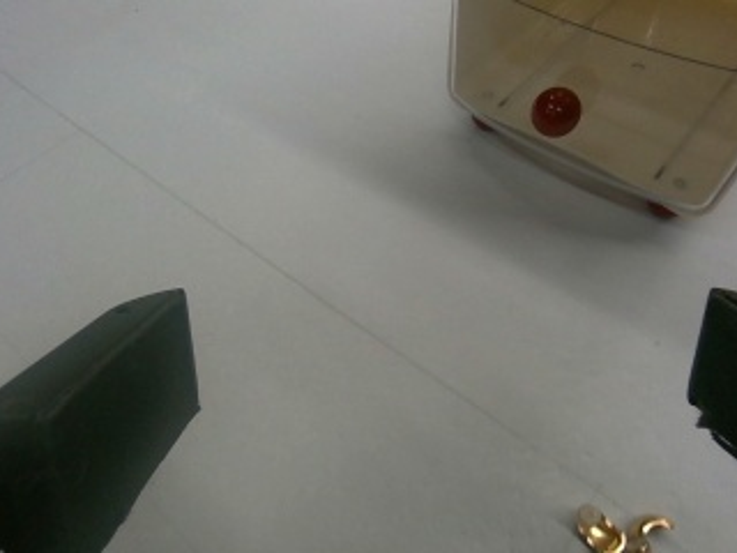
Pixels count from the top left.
1. In terms of distance from the camera, by what margin does pixel (49, 224) exceed pixel (728, 422)?
16.5 cm
2. Of the two, pixel (629, 148) and pixel (431, 487), which is closest to the camera?
pixel (431, 487)
3. Checking: how far is pixel (19, 109) from my camera right now?
29.7 cm
4. Checking: how far is pixel (19, 109) from pixel (728, 422)?
36.0 cm
5. Distance of pixel (397, 51) from the lens?
29.3 cm
6. Report the point-to-point distance between pixel (629, 148) and pixel (431, 487).
16.1 cm
7. Tell me the distance between pixel (535, 185) and pixel (397, 51).
12.7 cm
